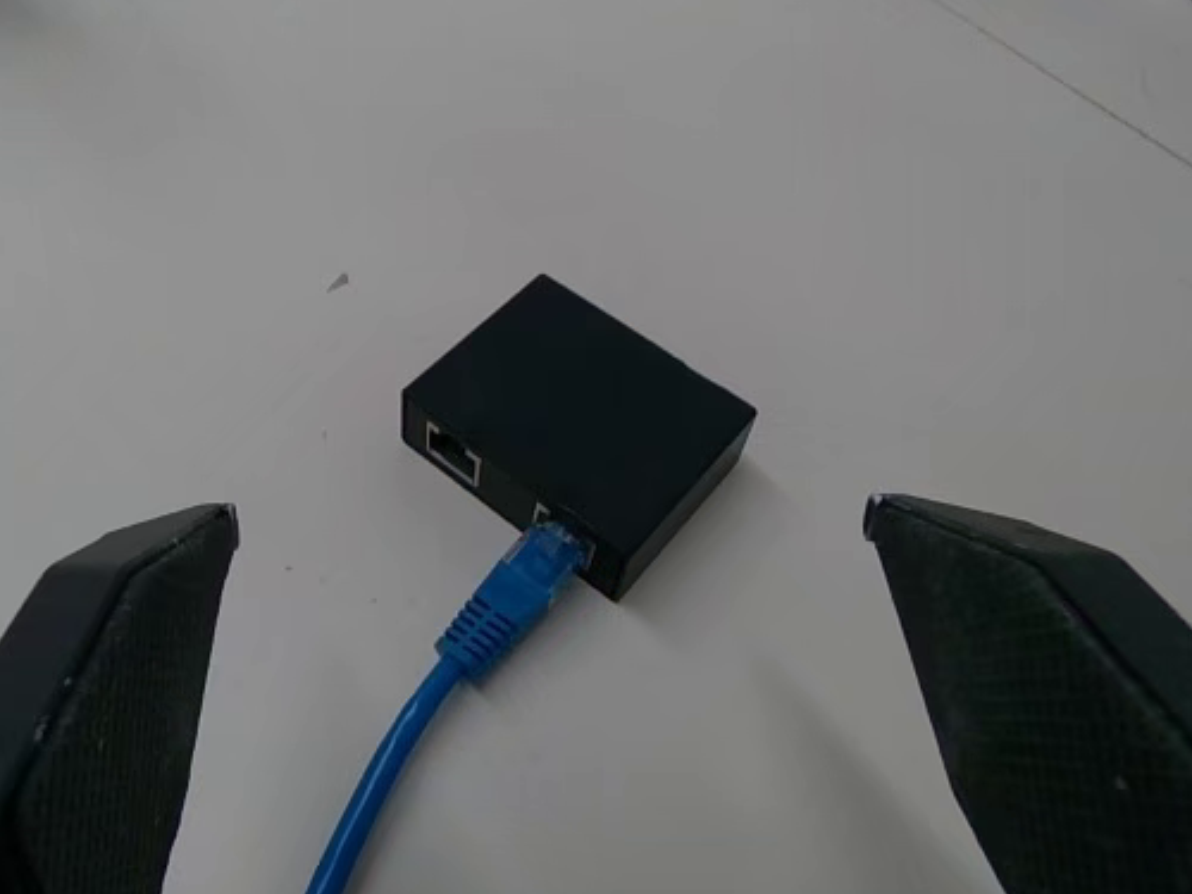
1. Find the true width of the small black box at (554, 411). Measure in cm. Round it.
6
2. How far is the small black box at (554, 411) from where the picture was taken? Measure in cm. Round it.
18
